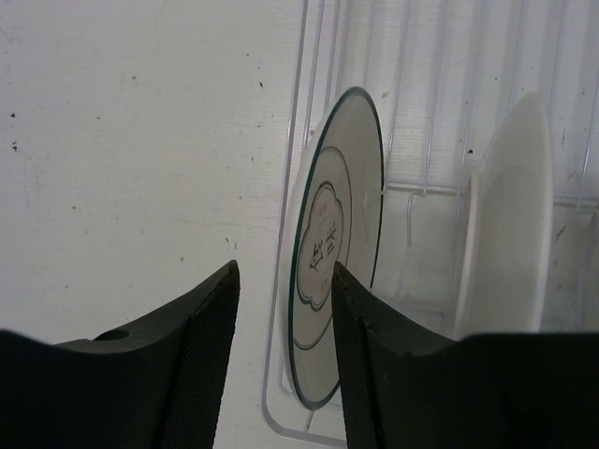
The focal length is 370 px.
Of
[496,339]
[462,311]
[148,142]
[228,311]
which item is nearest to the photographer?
[496,339]

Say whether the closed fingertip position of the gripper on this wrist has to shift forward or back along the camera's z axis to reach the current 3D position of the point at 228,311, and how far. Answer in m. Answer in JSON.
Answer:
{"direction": "back", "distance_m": 0.023}

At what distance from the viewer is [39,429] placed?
40mm

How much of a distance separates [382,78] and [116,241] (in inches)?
12.87

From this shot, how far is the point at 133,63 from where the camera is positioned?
39.3 centimetres

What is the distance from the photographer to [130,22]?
1.286 ft

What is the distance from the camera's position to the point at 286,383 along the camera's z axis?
37.0cm

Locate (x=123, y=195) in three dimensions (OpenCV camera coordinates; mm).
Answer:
(-195, -38, 401)

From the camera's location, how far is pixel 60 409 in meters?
0.04

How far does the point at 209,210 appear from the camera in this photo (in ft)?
1.25

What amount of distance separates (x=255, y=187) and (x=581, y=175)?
0.953 feet

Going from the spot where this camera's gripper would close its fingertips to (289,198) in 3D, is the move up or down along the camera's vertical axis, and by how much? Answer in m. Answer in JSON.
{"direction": "up", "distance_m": 0.047}

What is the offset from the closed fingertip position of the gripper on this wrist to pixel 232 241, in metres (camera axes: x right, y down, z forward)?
(-0.062, -0.005, 0.226)

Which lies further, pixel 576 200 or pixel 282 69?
pixel 282 69

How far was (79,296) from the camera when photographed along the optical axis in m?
0.42

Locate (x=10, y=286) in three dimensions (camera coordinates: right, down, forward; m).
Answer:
(-0.350, 0.069, 0.439)

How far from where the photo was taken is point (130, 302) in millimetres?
404

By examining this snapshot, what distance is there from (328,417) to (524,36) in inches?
15.46

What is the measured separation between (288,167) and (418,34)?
0.558 ft

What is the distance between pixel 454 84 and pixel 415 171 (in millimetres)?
84

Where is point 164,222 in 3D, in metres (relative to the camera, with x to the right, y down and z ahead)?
(-0.145, -0.008, 0.392)

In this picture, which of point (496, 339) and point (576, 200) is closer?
point (496, 339)

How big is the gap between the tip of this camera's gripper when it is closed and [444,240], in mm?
229

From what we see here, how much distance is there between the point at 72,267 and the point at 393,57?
41.2cm

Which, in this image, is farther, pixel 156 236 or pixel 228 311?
pixel 156 236

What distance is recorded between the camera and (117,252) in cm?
40.5

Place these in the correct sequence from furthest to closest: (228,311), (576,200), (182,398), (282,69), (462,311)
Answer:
(282,69) > (576,200) > (462,311) > (228,311) > (182,398)
